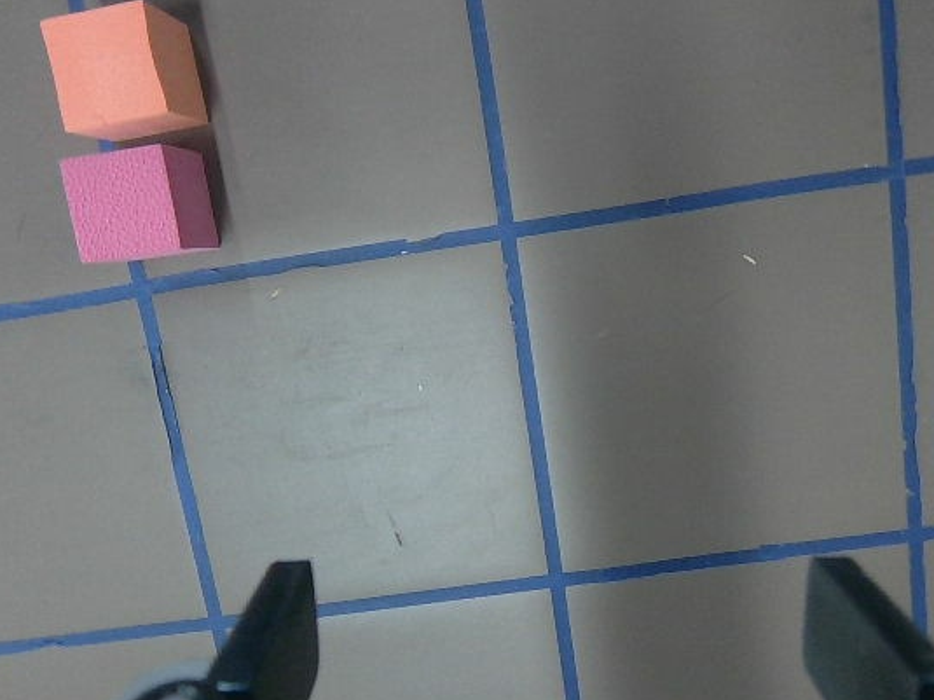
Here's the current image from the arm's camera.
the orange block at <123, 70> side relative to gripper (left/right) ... left
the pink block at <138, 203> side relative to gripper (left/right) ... left
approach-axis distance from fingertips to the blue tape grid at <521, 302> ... 37 centimeters
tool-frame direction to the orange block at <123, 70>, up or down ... up
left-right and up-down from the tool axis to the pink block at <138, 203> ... 22 centimeters to the left, 7 centimeters up
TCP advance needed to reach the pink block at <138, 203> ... 32 centimeters
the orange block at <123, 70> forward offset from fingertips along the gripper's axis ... 32 centimeters
